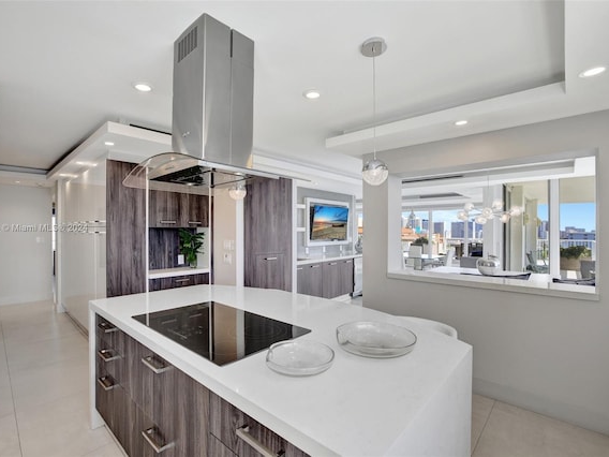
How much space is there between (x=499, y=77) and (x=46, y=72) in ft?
9.76

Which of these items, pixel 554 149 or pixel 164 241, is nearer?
pixel 554 149

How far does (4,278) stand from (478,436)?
7.41m

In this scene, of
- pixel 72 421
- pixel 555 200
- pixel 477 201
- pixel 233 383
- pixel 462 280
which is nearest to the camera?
pixel 233 383

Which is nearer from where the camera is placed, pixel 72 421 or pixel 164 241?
pixel 72 421

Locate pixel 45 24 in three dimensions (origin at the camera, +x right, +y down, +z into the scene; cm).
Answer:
(-129, -102, 159)

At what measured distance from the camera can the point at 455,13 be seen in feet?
5.15

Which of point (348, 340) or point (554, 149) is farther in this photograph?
point (554, 149)

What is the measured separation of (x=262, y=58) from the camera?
1947 millimetres

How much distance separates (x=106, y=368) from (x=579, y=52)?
3.14 metres

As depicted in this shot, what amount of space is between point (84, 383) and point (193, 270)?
1695 mm

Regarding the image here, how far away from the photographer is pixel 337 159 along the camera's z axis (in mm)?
4804

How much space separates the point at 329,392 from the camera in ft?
3.46

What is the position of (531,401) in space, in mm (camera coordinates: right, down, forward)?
(1773, 1357, 2616)

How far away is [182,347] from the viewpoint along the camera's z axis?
4.69 feet

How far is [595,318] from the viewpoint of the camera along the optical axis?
7.77ft

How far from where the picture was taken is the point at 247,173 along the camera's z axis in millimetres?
1784

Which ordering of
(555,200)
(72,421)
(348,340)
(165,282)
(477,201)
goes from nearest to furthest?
(348,340)
(72,421)
(165,282)
(555,200)
(477,201)

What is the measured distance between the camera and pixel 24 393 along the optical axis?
2713mm

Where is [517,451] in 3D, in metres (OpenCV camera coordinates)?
(1.35, 1.42, 2.12)

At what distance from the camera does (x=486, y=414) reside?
2.54 m

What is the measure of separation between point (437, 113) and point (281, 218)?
286 cm

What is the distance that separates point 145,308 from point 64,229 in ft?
13.8
